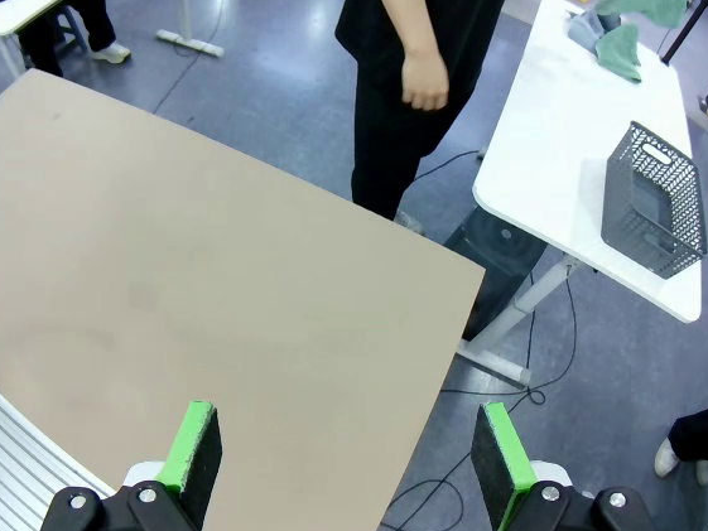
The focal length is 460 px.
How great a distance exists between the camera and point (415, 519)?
53.32 inches

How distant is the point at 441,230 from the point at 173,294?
1.404 metres

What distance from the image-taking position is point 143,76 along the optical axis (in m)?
2.151

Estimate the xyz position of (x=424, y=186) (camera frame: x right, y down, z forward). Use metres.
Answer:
(0.317, -0.358, 2.010)

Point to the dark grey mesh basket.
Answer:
(654, 201)

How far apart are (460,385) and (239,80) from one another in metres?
1.821

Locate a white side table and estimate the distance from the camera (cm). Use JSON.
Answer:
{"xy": [563, 145], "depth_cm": 97.2}

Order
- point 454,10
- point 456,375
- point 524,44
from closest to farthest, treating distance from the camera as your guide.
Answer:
point 454,10
point 456,375
point 524,44

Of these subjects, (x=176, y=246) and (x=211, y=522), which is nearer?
(x=211, y=522)

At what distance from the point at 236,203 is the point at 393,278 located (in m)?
0.298

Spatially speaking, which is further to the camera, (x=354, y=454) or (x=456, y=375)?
(x=456, y=375)

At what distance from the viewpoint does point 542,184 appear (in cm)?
89.7

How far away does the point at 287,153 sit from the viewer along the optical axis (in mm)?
1994

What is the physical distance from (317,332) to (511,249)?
2.971 feet

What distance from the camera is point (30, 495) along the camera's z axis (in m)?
0.592

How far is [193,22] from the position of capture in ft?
7.973

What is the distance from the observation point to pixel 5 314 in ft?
2.002

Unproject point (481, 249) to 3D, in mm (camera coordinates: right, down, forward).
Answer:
(392, -52, 1366)

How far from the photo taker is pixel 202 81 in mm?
2165
